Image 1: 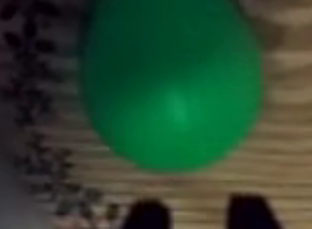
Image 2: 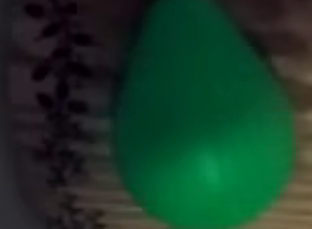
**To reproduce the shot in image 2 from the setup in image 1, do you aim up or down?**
up

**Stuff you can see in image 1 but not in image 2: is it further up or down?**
down

